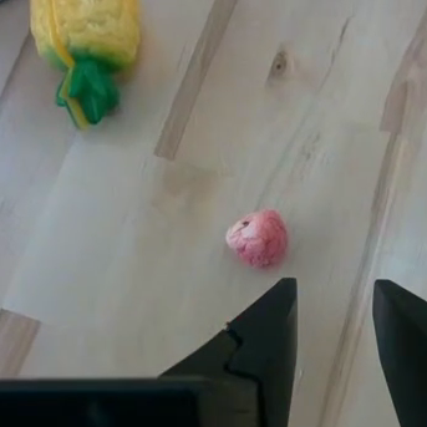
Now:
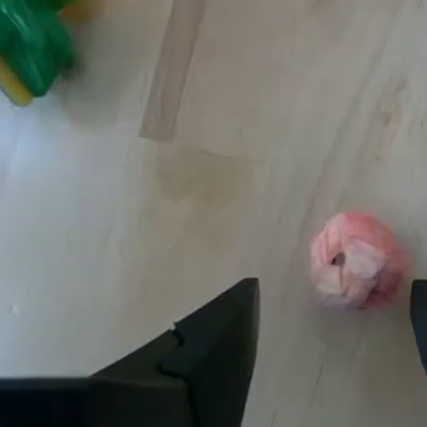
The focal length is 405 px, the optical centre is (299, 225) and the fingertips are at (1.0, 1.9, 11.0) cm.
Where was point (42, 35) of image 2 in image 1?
[104, 88]
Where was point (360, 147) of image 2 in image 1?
[291, 171]
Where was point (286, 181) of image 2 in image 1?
[245, 188]
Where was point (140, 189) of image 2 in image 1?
[150, 187]
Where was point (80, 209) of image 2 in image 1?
[109, 198]
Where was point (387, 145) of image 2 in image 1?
[307, 170]
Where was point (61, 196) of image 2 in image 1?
[97, 189]
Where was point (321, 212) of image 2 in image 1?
[264, 208]
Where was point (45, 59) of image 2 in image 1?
[102, 102]
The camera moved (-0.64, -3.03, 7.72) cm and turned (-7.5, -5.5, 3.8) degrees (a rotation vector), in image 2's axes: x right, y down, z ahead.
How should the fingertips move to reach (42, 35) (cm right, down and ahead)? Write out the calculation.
Same point in image 1: (104, 88)
Lens distortion: small
With the camera's turn undone = (104, 88) rotated by (7.5, 5.5, -3.8) degrees = (131, 46)
Shift in x = 131 - 42 = 89 px
Pixels from centre = 131 - 299 = -168 px
Depth = (focal length · move right - pixels from centre · move ahead) / shift = (405 · (-0.64) - (-168) · 7.72) / 89 = (-259.2 - (-1296.96)) / 89 = 1037.76 / 89 = 11.7 cm
Right of the camera = (x - centre x) · depth / focal length = (42 - 299) · 11.7 / 405 = -7.4 cm
Down from the camera = (y - centre y) · depth / focal length = (35 - 225) · 11.7 / 405 = -5.5 cm
From the fingertips = (right, down, depth) - fingertips = (-7.4, -5.5, 11.7) - (1.0, 1.9, 11.0) = (-8.4, -7.4, 0.7) cm
Would the fingertips close on that exact spot? no
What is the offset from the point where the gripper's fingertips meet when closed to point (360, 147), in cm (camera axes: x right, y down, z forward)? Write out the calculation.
Same point in image 1: (291, 171)
Lens distortion: small
With the camera's turn undone = (291, 171) rotated by (7.5, 5.5, -3.8) degrees = (325, 115)
Shift in x = 325 - 360 = -35 px
Pixels from centre = 325 - 299 = 26 px
Depth = (focal length · move right - pixels from centre · move ahead) / shift = (405 · (-0.64) - 26 · 7.72) / (-35) = (-259.2 - 200.72) / (-35) = -459.92 / (-35) = 13.1 cm
Right of the camera = (x - centre x) · depth / focal length = (360 - 299) · 13.1 / 405 = 2.0 cm
Down from the camera = (y - centre y) · depth / focal length = (147 - 225) · 13.1 / 405 = -2.5 cm
From the fingertips = (right, down, depth) - fingertips = (2.0, -2.5, 13.1) - (1.0, 1.9, 11.0) = (1.0, -4.4, 2.1) cm
Would the fingertips close on that exact spot? no
